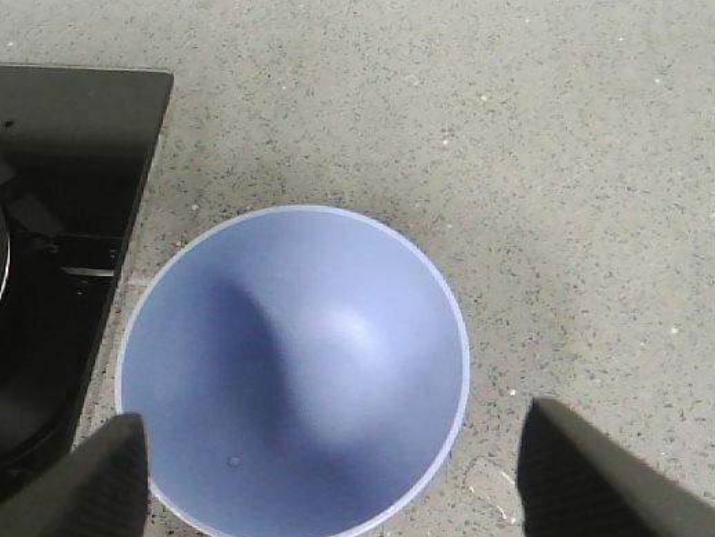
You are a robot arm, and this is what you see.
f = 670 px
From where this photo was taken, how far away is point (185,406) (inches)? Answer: 13.0
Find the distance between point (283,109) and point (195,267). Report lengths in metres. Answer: 0.157
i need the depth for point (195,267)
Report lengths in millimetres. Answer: 314
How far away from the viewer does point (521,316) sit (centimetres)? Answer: 36.1
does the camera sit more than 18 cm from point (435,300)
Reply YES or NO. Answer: YES.
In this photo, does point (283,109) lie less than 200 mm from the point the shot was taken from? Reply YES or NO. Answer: NO.
